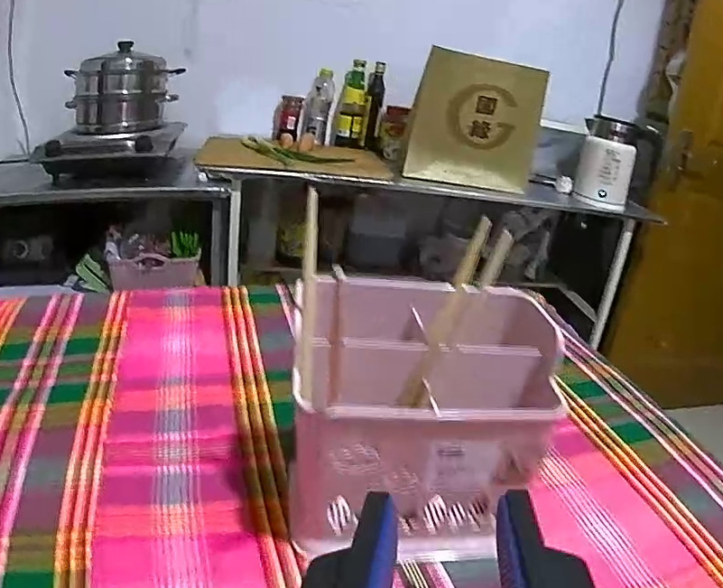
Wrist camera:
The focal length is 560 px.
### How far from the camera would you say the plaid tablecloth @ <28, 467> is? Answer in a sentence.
The depth is 0.33 m.

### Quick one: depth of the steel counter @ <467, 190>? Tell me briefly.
About 1.24 m.

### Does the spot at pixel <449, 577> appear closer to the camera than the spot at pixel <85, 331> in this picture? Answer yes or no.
Yes

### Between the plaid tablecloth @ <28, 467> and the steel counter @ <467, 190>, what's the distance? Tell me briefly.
roughly 1.08 m

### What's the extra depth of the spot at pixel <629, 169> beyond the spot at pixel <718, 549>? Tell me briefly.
About 0.96 m further away.

